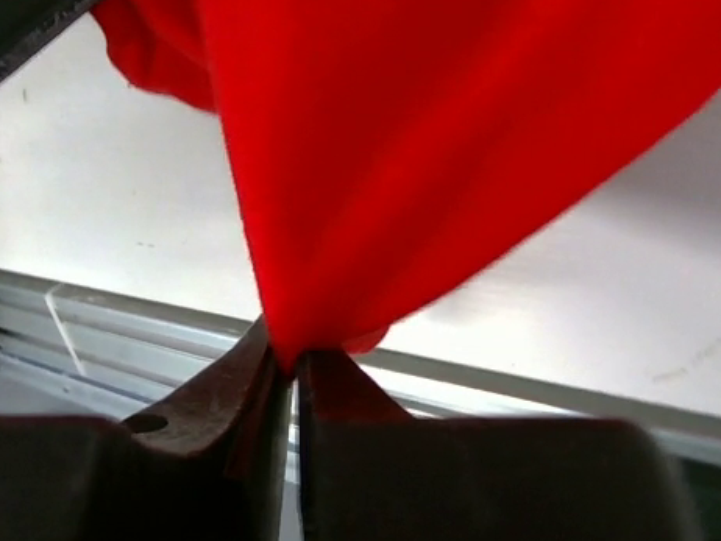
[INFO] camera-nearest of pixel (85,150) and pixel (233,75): pixel (233,75)
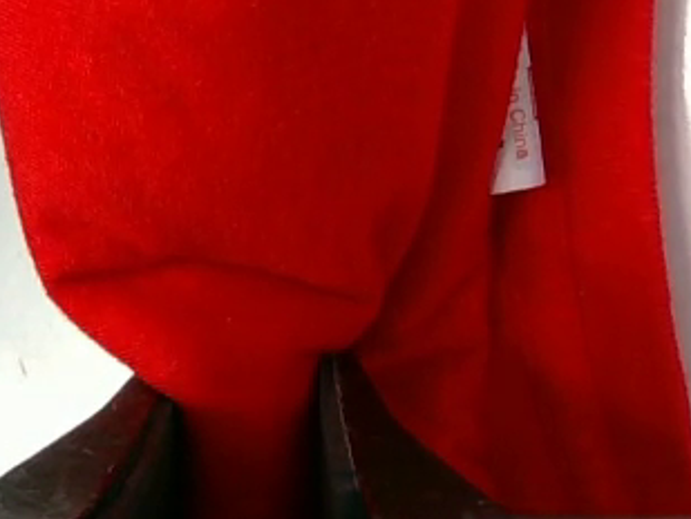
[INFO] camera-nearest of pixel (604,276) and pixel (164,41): pixel (164,41)
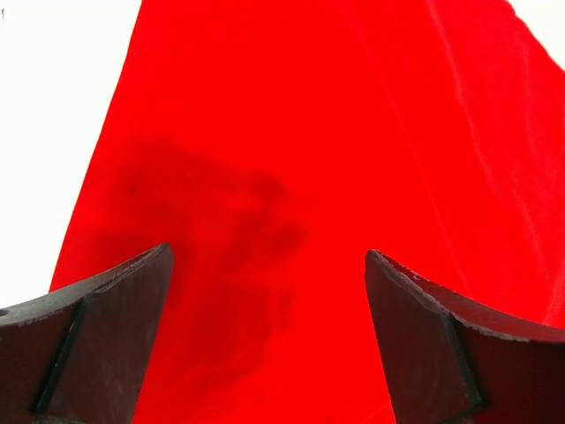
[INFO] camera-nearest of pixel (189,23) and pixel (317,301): pixel (189,23)
